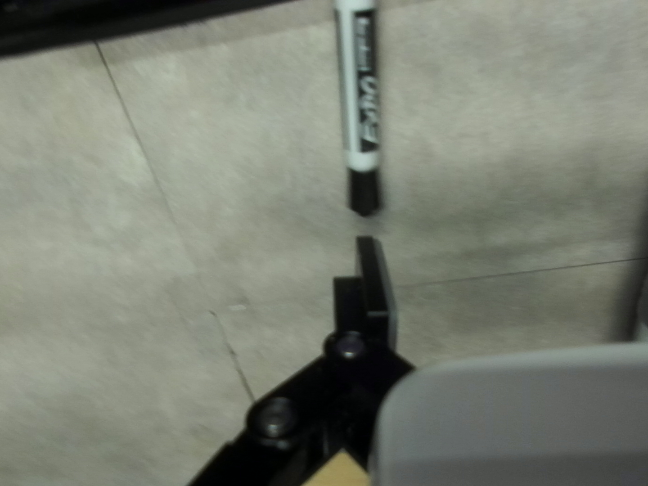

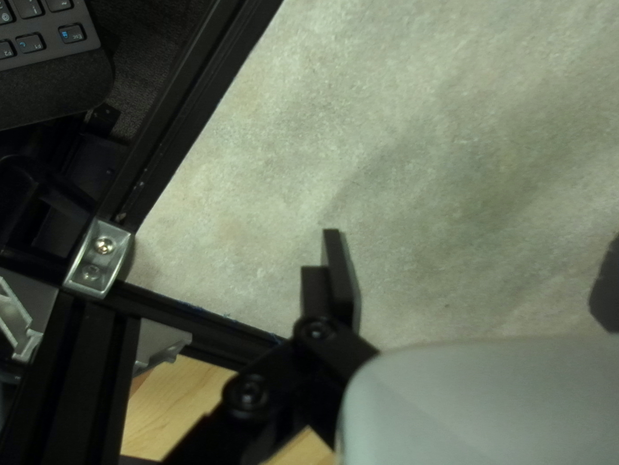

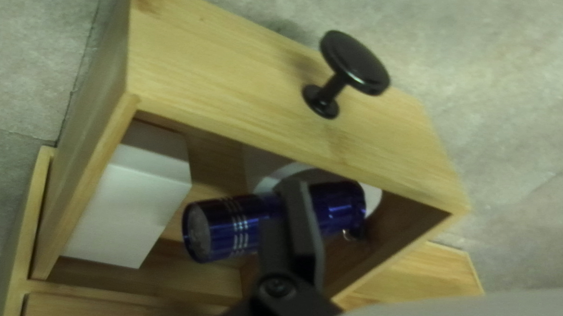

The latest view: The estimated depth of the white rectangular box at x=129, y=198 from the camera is 8.0 inches.
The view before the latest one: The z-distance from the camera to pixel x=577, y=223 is 10.7 inches.
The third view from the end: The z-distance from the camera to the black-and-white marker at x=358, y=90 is 9.4 inches.
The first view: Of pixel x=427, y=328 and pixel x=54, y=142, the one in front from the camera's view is pixel x=54, y=142.
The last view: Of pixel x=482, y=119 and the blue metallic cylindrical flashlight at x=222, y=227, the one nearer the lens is the blue metallic cylindrical flashlight at x=222, y=227.
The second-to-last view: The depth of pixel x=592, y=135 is 9.3 inches.
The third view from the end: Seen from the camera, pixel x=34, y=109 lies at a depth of 10.5 inches.
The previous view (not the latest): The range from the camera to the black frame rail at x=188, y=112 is 7.4 inches.
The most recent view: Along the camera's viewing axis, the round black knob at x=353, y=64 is 6.9 inches out.
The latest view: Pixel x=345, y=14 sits 8.7 inches from the camera.
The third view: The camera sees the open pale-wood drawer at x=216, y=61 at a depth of 6.8 inches.
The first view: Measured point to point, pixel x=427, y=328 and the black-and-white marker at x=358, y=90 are 6.6 inches apart.
